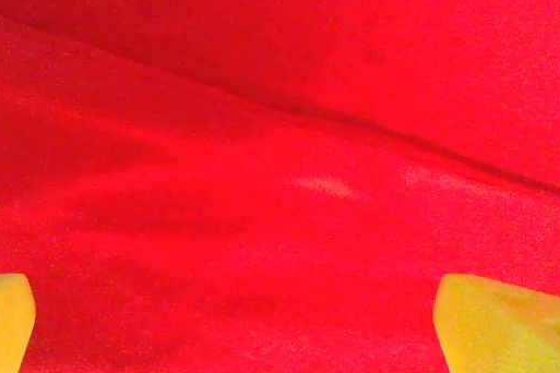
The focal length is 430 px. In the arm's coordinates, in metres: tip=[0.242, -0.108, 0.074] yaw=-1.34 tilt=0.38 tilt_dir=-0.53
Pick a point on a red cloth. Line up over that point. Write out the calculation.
Red cloth: pixel (259, 240)
Spot straight below the gripper: (189, 214)
Gap right in the image ≈ 0.025 m
Gap up in the image ≈ -0.012 m
Image right, in the arm's axes = (cos(yaw), sin(yaw)) = (cos(-1.34), sin(-1.34)) = (0.229, -0.973)
Image up, in the arm's axes = (-sin(yaw), cos(yaw)) = (0.973, 0.229)
Move = gap right · image right + gap up · image up = 0.025 · (0.229, -0.973) + (-0.012) · (0.973, 0.229) = (-0.006, -0.027) m
Goal = tip + move = (0.242, -0.108) + (-0.006, -0.027) = (0.236, -0.135) m
Distance to move = √((-0.006)² + (-0.027)²) = 0.028 m
Already lined up (within 0.02 m)? 0.028 ≥ 0.02, so no
